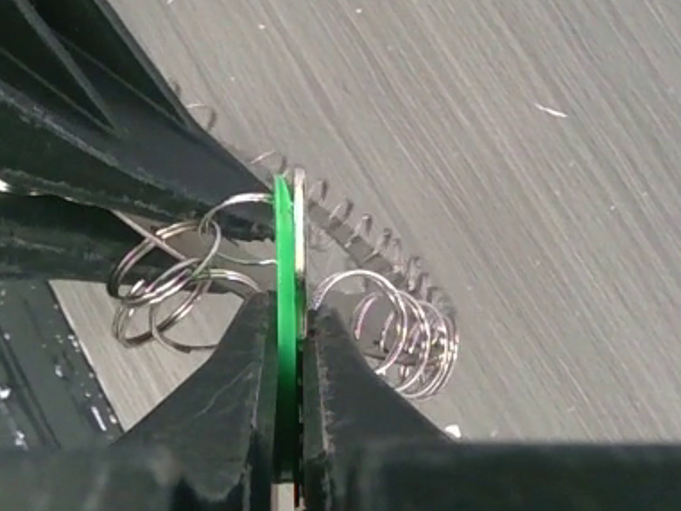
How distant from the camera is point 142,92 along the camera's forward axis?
0.16 meters

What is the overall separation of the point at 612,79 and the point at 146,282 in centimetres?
51.5

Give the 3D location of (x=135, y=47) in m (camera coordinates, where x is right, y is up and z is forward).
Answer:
(-0.044, 0.045, 0.163)

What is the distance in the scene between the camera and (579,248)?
0.56 meters

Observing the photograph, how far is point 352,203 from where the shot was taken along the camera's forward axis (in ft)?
1.80

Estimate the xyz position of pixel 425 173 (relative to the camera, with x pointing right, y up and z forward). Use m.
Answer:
(0.060, 0.060, 0.558)

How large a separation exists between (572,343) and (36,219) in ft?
1.54

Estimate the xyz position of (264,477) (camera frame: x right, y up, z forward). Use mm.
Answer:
(-7, -21, 75)

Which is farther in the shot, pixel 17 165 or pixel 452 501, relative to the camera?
pixel 17 165

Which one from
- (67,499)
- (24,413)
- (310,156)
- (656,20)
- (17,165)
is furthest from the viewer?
(656,20)

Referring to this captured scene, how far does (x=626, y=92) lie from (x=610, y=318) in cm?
17.0

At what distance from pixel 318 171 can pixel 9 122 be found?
435mm

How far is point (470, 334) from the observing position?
1.778ft

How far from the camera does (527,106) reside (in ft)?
1.88

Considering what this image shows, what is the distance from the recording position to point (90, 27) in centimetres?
16.0

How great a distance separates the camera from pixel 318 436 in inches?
3.27

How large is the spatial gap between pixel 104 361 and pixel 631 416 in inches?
14.24

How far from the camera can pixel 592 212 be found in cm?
56.6

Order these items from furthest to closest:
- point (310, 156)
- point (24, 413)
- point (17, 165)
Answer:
1. point (310, 156)
2. point (24, 413)
3. point (17, 165)

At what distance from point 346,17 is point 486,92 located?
0.12 m

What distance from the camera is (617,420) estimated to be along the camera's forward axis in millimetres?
545

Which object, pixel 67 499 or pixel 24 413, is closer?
pixel 67 499

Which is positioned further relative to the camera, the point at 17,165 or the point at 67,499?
the point at 17,165
